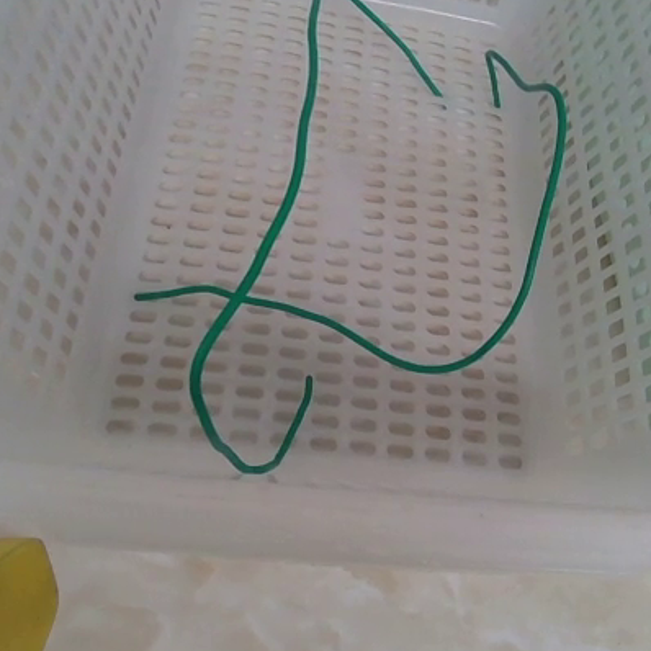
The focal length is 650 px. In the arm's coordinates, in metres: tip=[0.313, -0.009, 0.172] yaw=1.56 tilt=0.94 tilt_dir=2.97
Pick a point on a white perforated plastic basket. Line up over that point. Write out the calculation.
White perforated plastic basket: pixel (347, 514)
Going straight down, the gripper lands at: (279, 626)
Error right in the image ≈ 0.006 m
Error up in the image ≈ 0.020 m
Image right, in the arm's axes = (cos(yaw), sin(yaw)) = (cos(1.56), sin(1.56)) = (0.011, 1.000)
Image up, in the arm's axes = (-sin(yaw), cos(yaw)) = (-1.000, 0.011)
Move = error right * image right + error up * image up = 0.006 * (0.011, 1.000) + 0.020 * (-1.000, 0.011) = (-0.020, 0.006) m
Target = tip + move = (0.313, -0.009) + (-0.020, 0.006) = (0.293, -0.003) m
Distance to move = sqrt((-0.020)^2 + 0.006^2) = 0.021 m
Lined up to begin with (within 0.02 m)? 0.021 >= 0.02, so no
